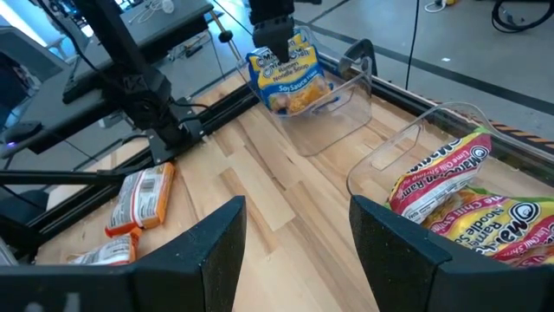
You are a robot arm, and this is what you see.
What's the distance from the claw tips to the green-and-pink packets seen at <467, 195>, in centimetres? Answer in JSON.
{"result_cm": 27.4}
